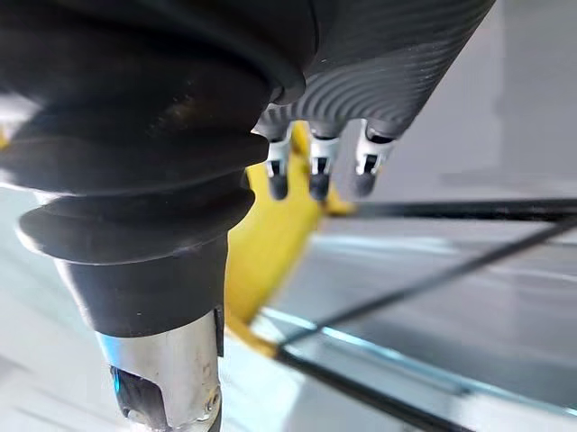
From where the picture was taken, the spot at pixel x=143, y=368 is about 7.4 centimetres away.
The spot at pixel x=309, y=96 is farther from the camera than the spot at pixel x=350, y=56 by 2.1 centimetres.
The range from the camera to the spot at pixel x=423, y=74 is 7.8 centimetres.
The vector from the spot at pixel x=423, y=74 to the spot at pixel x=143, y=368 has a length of 11.3 centimetres.
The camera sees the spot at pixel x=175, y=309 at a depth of 7.0 centimetres.
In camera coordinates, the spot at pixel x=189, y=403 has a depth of 8.4 centimetres.
